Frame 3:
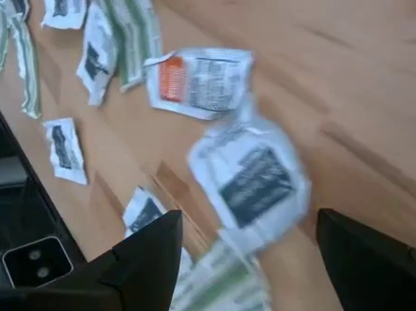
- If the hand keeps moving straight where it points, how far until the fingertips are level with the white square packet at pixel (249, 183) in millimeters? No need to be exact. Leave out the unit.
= 10
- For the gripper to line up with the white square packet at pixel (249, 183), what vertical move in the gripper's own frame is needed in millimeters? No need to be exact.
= up 10
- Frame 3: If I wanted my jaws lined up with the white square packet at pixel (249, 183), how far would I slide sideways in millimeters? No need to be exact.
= left 2
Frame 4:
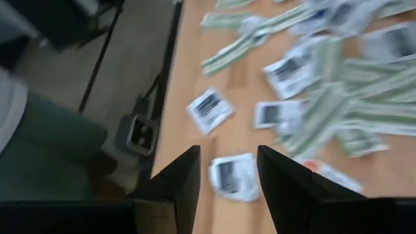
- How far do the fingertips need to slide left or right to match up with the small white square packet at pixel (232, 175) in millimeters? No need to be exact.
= right 13
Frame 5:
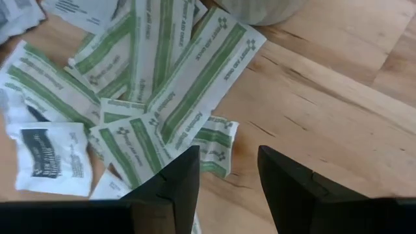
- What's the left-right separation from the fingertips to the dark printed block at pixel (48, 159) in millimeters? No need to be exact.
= left 123
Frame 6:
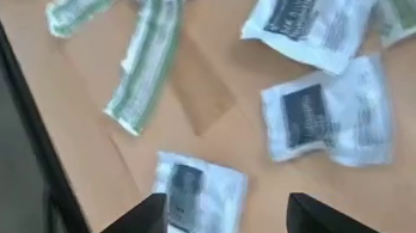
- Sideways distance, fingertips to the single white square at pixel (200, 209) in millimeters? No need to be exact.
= left 8
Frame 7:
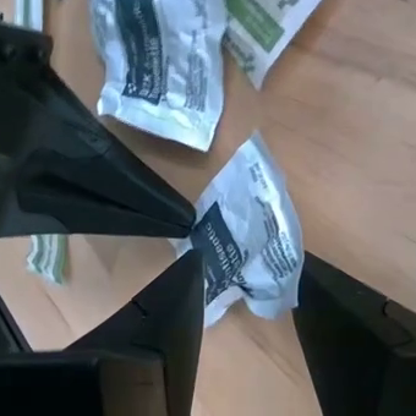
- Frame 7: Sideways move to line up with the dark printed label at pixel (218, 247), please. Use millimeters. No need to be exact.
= left 9
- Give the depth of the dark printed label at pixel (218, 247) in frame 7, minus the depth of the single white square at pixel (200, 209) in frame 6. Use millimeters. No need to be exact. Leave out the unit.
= -85
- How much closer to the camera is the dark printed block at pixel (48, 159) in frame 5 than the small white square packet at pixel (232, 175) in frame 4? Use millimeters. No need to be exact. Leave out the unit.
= 100
